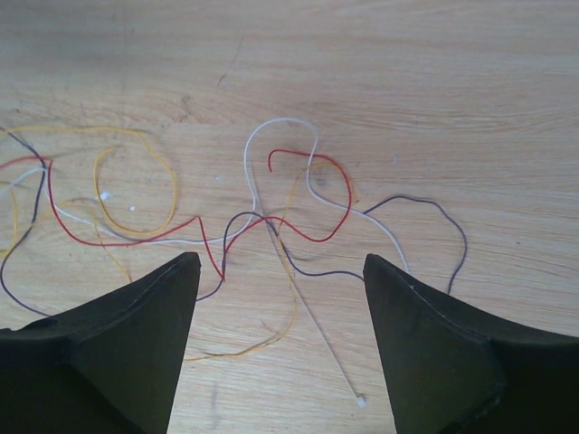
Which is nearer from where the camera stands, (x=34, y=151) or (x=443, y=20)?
(x=443, y=20)

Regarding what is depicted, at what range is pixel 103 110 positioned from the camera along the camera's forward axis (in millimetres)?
371

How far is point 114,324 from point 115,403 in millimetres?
18

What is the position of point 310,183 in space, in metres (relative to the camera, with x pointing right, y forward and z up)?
(0.018, 0.343, 0.035)

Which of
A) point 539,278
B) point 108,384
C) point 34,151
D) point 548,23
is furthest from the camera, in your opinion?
point 34,151

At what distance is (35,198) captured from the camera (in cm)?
36.6

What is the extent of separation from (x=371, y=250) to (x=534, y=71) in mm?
232

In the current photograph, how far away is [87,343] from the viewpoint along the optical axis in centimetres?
6.6

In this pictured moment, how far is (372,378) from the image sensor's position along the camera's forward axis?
1.045 feet

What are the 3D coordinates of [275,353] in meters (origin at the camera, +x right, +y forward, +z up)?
(-0.015, 0.328, -0.125)

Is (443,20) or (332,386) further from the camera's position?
(443,20)

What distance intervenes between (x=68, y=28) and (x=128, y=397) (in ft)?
1.453

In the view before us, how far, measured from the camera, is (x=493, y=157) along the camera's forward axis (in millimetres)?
331

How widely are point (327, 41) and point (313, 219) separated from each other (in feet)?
0.598

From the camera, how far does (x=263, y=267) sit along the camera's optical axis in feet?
1.108

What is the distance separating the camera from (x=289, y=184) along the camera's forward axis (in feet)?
1.131

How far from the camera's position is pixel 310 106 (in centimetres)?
35.2
